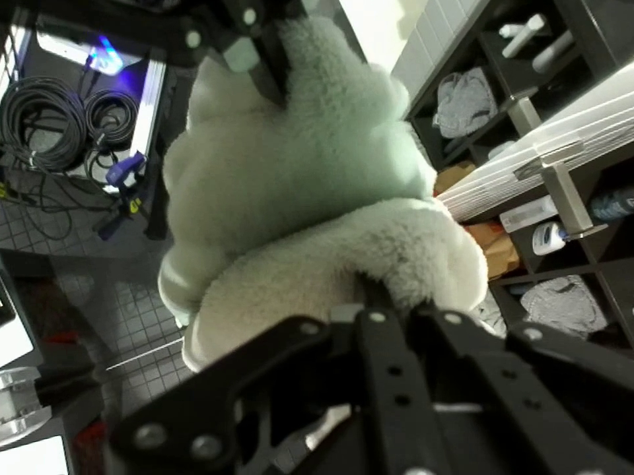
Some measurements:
Measure the straight-line distance from point <86, 310> to point <105, 85>.
a. 8536 millimetres
b. 1972 millimetres
c. 4103 millimetres
d. 948 millimetres
d
Along the viewing direction, how far away is point <611, 299>?
a. 1991 millimetres
b. 1133 millimetres
b
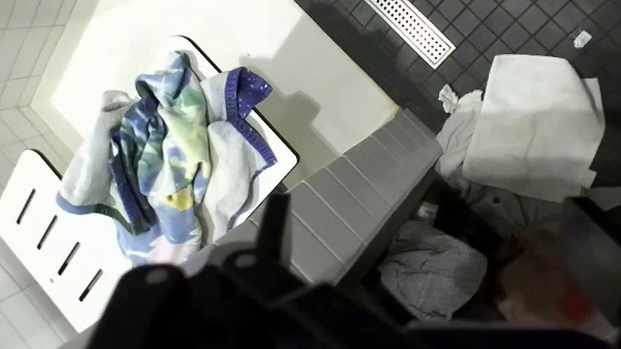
Measure the straight-line distance from the crumpled cloth at <178, 152> to point <122, 10>.
a. 768 millimetres
b. 1091 millimetres
c. 540 millimetres
a
Along the viewing direction, how far away is point <122, 10>?
a. 1412 millimetres
b. 979 millimetres
a
